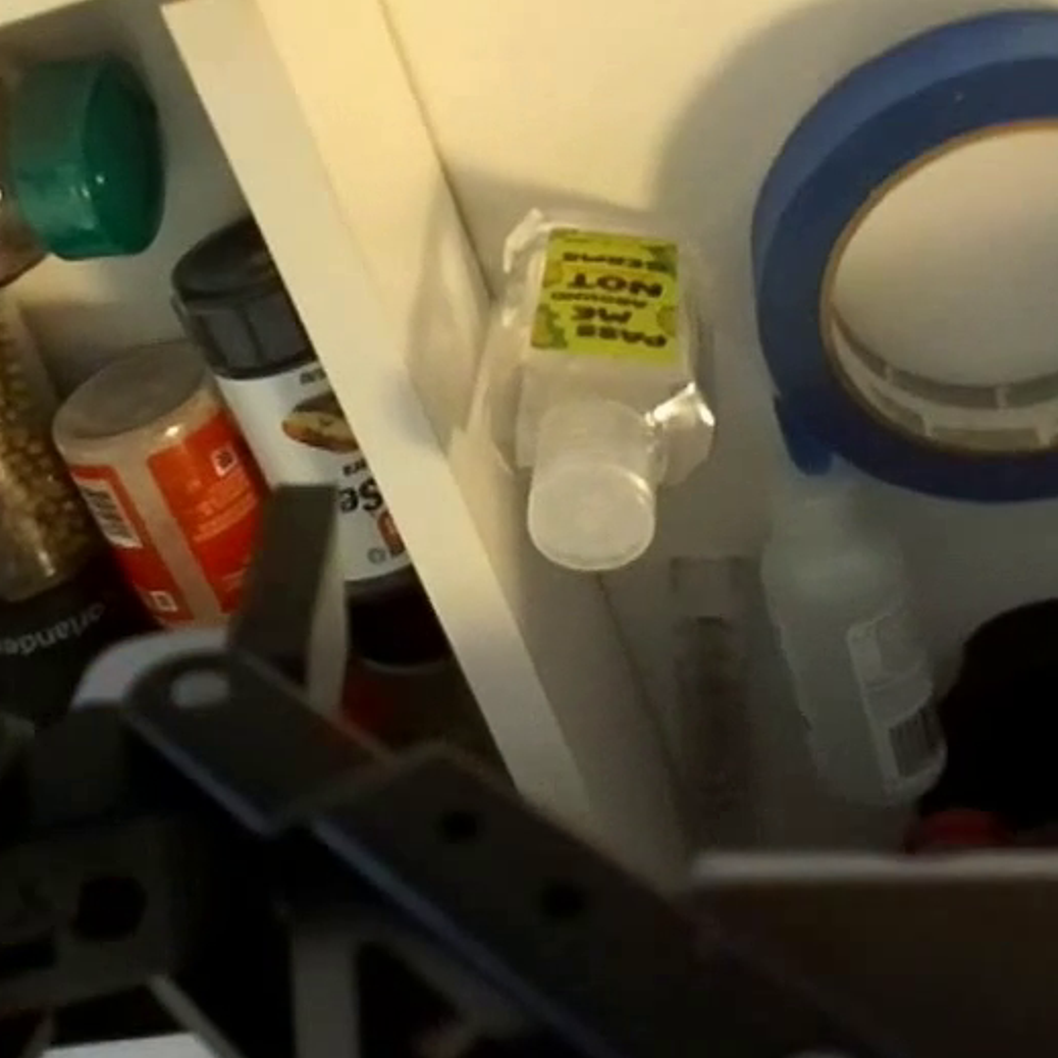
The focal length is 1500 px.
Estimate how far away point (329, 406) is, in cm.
32.2
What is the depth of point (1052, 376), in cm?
34.2
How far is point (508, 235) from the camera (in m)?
0.341
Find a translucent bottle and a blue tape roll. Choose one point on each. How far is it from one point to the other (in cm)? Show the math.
Translucent bottle: at (590, 372), depth ≈ 28.0 cm
Blue tape roll: at (1016, 70), depth ≈ 28.2 cm
Difference in the image plane ≈ 9.8 cm
Depth difference = 28.2 - 28.0 = 0.2 cm
Straight-line distance = √(difference in the image plane² + depth difference²) = √(9.8² + 0.2²) = 9.8 cm
